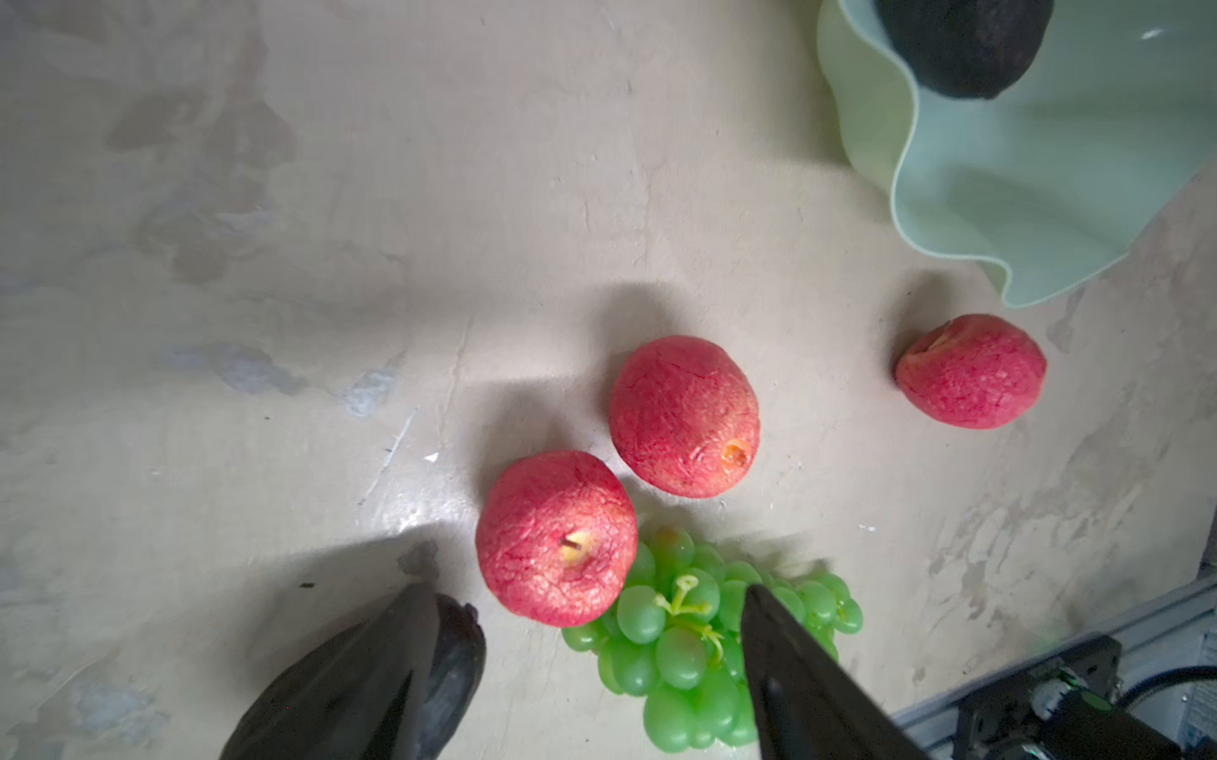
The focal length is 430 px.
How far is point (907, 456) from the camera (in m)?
0.259
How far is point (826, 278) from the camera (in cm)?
21.7
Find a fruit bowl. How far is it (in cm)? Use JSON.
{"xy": [1029, 180], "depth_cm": 21.3}
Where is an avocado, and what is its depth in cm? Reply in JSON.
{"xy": [965, 43], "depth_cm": 17.4}
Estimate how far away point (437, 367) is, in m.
0.165
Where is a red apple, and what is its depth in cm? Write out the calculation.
Position in the image: (560, 524)
Endpoints: (484, 508), (631, 564)
Size in pixels = √((631 - 484)² + (564 - 508)²) = 157 px
Physical size ≈ 5.4 cm
Depth = focal length × physical size / size in pixels = 430 × 5.4 / 157 = 14.8 cm
